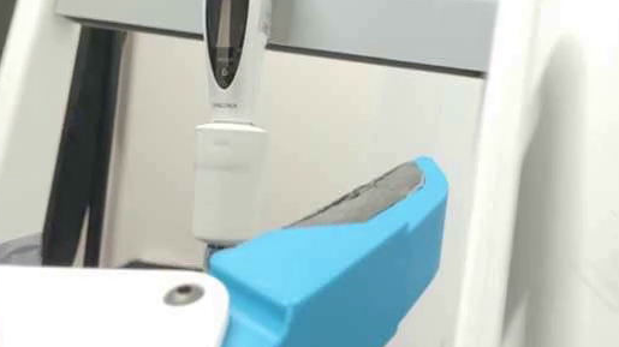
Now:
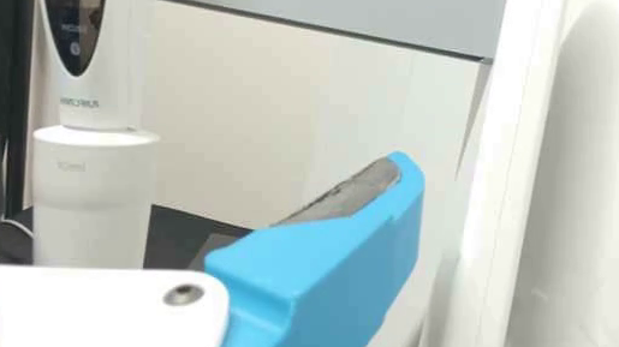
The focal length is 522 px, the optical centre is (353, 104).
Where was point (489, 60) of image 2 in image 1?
[486, 74]
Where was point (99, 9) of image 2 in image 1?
[238, 48]
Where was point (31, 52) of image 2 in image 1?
[115, 129]
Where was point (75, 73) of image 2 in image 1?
[224, 87]
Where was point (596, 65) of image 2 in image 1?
[568, 78]
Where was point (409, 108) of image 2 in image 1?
[441, 135]
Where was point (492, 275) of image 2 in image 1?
[496, 217]
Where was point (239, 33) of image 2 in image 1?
[293, 103]
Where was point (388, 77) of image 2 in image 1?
[424, 115]
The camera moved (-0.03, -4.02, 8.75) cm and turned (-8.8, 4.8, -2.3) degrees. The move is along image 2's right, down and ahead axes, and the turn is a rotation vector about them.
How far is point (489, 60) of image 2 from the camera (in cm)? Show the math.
In image 1: (486, 74)
Lens distortion: small
Corrected for the turn = (486, 74) rotated by (8.8, -4.8, 2.3) degrees = (445, -2)
Parallax in y = -2 − 60 = -62 px
Pixels from centre = -2 − 104 = -106 px
Depth = (focal length × move down − pixels from centre × move ahead) / parallax = (522 × (-4.02) − (-106) × 8.75) / (-62) = (-2098.44 − (-927.5)) / (-62) = -1170.94 / (-62) = 18.9 cm
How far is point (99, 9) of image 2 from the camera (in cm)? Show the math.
In image 1: (238, 48)
Lens distortion: small
Corrected for the turn = (238, 48) rotated by (8.8, -4.8, 2.3) degrees = (191, -43)
Parallax in x = 191 − 99 = 92 px
Pixels from centre = 191 − 353 = -162 px
Depth = (focal length × move right − pixels from centre × move ahead) / parallax = (522 × (-0.03) − (-162) × 8.75) / 92 = (-15.66 − (-1417.5)) / 92 = 1401.84 / 92 = 15.2 cm
